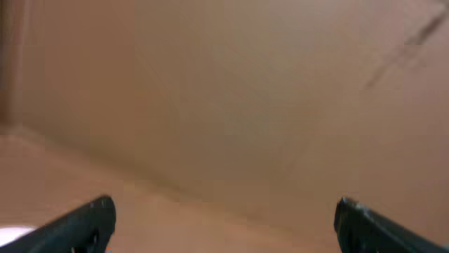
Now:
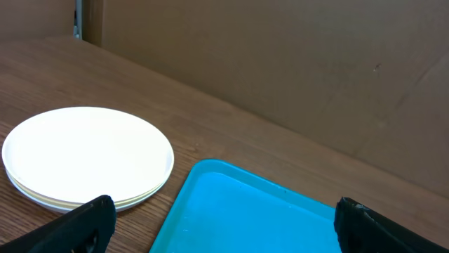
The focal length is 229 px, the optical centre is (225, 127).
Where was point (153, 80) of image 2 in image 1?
[63, 172]
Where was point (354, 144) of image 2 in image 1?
[251, 216]
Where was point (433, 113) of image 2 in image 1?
[303, 192]
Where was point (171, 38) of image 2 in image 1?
[85, 129]
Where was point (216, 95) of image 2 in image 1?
[130, 179]
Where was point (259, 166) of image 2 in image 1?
out of view
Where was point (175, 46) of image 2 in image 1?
[88, 136]
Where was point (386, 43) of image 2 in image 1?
[263, 145]
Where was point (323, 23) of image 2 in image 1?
[216, 128]
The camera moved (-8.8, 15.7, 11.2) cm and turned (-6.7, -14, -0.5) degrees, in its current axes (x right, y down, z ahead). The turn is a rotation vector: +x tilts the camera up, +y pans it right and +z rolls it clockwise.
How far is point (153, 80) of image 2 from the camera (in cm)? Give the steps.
In image 1: (63, 172)
Lens distortion: small
With the camera's turn undone = (63, 172) rotated by (6.7, 14, 0.5) degrees = (137, 140)
Parallax in y = 140 − 80 = 60 px
Pixels from centre = 140 − 127 = 13 px
Depth = (focal length × move down − pixels from centre × move ahead) ÷ parallax = (229 × 15.7 − 13 × 11.2) ÷ 60 = (3595.3 − 145.6) ÷ 60 = 3449.7 ÷ 60 = 57.5 cm
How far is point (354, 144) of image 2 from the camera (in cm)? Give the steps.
In image 1: (251, 216)
Lens distortion: small
With the camera's turn undone = (251, 216) rotated by (6.7, 14, 0.5) degrees = (308, 191)
Parallax in y = 191 − 144 = 47 px
Pixels from centre = 191 − 127 = 64 px
Depth = (focal length × move down − pixels from centre × move ahead) ÷ parallax = (229 × 15.7 − 64 × 11.2) ÷ 47 = (3595.3 − 716.8) ÷ 47 = 2878.5 ÷ 47 = 61.2 cm
